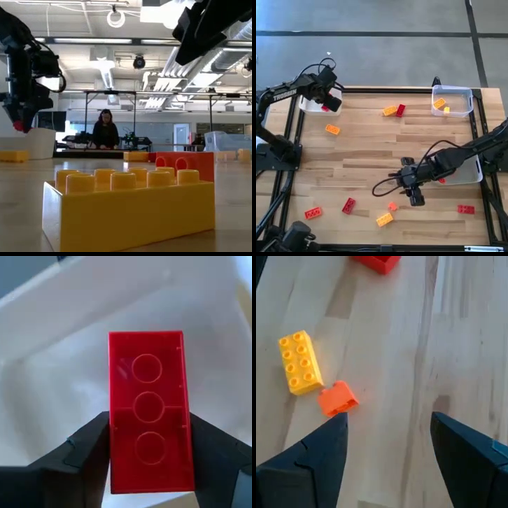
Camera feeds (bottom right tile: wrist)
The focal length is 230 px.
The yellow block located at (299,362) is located 16.2 cm from the end effector's fingertips.
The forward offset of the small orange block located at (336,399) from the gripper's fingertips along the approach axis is 10.1 cm.
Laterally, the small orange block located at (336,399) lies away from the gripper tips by 4.2 cm to the left.
